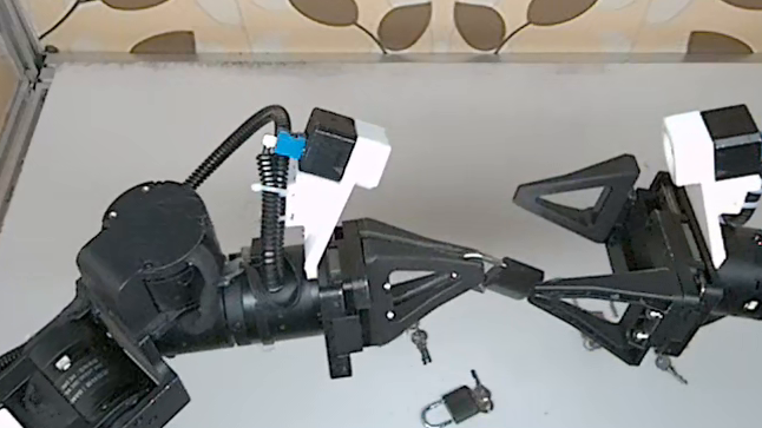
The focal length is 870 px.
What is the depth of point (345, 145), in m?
0.481
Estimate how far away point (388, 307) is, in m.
0.532
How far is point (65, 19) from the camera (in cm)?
122.6
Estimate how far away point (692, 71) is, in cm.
124.5
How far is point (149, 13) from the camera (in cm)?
121.9
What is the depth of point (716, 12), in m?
1.199
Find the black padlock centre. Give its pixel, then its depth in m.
(466, 401), 0.906 m
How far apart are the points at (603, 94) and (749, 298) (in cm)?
72.1
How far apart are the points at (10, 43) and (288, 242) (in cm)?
87.8
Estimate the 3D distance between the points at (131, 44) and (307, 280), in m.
0.857
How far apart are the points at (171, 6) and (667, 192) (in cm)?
83.8
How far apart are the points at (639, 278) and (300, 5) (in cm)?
81.6
